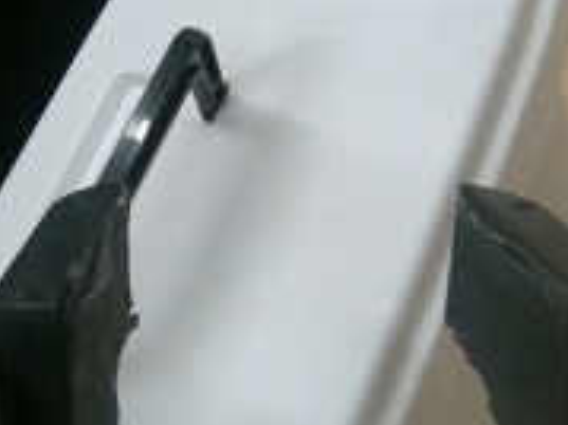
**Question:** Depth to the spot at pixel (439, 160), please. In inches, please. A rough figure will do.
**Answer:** 7 inches

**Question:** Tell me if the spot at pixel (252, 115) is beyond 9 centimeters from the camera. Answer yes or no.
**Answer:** yes

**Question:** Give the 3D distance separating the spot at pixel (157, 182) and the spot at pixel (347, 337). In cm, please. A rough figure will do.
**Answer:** 9 centimeters

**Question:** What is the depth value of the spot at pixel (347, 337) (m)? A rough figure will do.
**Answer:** 0.17 meters

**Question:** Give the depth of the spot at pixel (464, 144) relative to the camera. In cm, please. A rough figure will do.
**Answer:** 18 centimeters

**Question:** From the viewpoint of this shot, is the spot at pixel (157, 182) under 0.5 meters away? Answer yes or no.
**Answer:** yes

